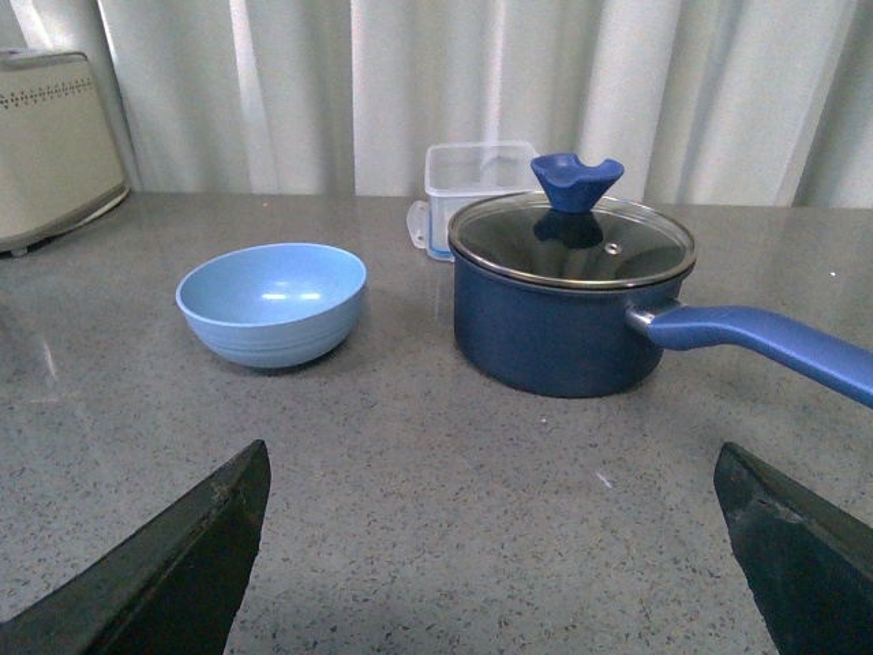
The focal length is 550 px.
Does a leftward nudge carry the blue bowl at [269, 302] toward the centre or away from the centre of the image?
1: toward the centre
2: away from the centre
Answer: 2
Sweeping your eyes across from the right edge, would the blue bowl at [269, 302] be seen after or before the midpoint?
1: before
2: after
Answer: 2
